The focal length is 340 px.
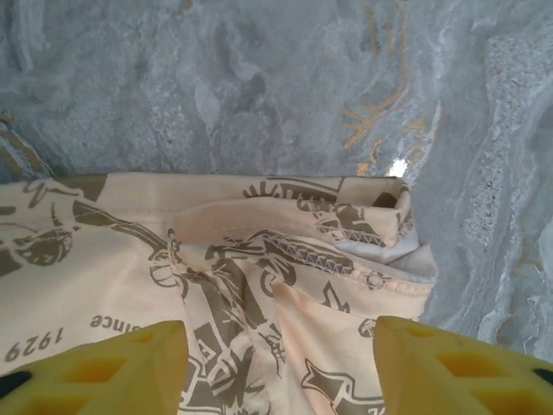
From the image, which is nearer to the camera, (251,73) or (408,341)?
(408,341)

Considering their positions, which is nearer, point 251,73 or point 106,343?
point 106,343

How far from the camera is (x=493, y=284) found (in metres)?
0.159

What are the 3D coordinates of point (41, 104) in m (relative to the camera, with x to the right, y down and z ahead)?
(-0.084, -0.037, 0.119)

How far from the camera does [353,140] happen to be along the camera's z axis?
0.136 metres

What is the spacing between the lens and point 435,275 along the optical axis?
0.134 metres

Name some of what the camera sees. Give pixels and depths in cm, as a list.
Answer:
- stitched hem [346, 269]: 12.7 cm

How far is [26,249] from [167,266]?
48 mm

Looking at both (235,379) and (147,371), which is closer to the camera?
(147,371)

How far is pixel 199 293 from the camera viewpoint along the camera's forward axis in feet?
0.404

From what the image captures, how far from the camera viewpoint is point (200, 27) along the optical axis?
12.0 centimetres

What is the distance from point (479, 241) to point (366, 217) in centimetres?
6.8

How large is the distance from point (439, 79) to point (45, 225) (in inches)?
6.35

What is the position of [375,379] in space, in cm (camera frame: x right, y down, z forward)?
(4.3, 7.5, 14.7)

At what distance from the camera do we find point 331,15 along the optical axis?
0.124m

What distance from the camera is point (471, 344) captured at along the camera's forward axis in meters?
0.073

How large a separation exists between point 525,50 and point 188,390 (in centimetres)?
19.3

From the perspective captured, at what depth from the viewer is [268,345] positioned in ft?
0.418
